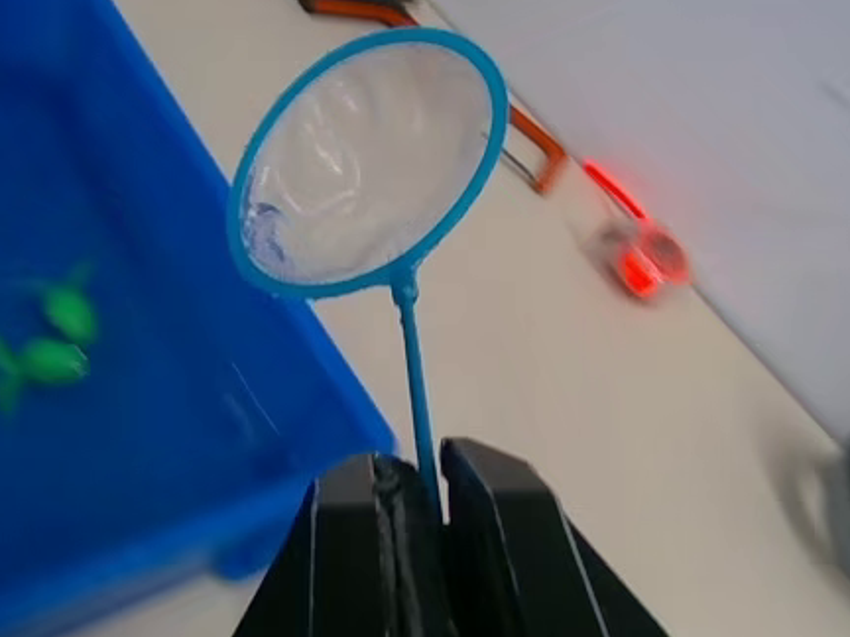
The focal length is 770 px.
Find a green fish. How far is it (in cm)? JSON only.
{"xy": [65, 307], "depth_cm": 31.9}
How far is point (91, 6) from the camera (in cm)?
36.6
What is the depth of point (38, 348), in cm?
30.5
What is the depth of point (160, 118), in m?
0.345
